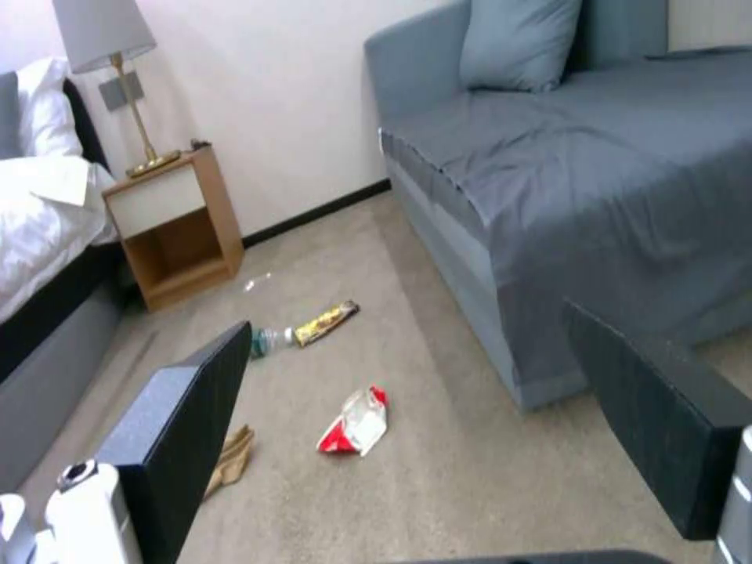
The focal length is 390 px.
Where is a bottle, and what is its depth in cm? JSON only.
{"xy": [265, 339], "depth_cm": 116.5}
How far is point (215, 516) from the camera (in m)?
0.756
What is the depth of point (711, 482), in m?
0.075
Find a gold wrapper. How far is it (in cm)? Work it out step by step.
Position in the image: (312, 331)
Opposite edges: (297, 339), (357, 305)
Span in pixels = sqrt((357 - 297)^2 + (339 - 305)^2) = 69 px
True span: about 19.9 cm
Distance = focal length * true span / span in pixels = 390 * 19.9 / 69 = 112.5 cm
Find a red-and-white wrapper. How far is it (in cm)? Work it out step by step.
Position in the image: (359, 428)
Opposite edges: (341, 413), (379, 439)
Span in pixels = sqrt((379 - 341)^2 + (439 - 413)^2) = 46 px
True span: about 8.8 cm
Distance = focal length * true span / span in pixels = 390 * 8.8 / 46 = 74.6 cm
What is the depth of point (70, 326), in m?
1.351
